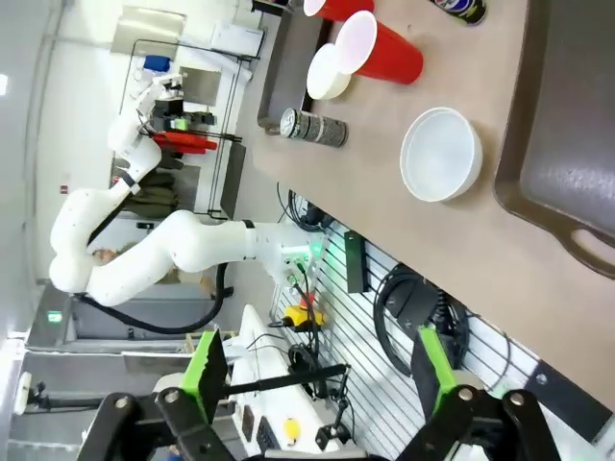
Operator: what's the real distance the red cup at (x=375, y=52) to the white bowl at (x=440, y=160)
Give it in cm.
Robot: 16.6
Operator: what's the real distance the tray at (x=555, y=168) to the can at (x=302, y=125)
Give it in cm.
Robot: 41.4
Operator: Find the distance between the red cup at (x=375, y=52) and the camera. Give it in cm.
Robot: 39.9
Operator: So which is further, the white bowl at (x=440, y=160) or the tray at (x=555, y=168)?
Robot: white bowl
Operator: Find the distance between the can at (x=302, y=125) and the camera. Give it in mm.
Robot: 582
